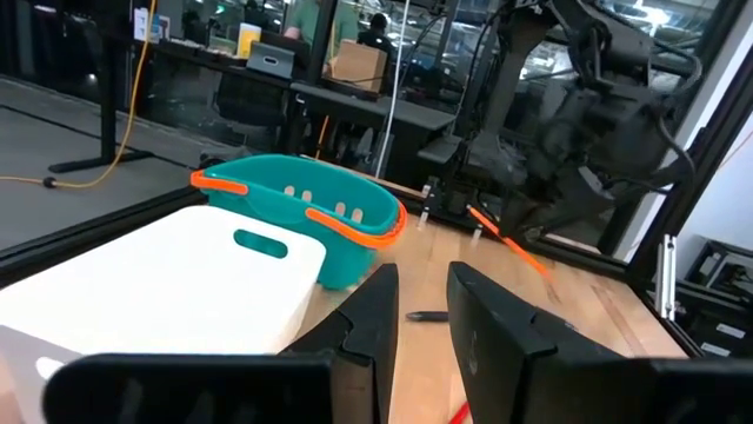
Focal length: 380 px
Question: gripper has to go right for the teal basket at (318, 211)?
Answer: nope

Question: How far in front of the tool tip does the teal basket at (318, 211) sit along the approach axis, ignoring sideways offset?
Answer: 10.6 inches along the approach axis.

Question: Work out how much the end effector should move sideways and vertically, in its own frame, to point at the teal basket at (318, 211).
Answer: Go 2.9 inches left and 2.9 inches down.

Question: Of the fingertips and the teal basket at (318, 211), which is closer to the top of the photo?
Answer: The teal basket at (318, 211) is closer to the top edge than the fingertips.

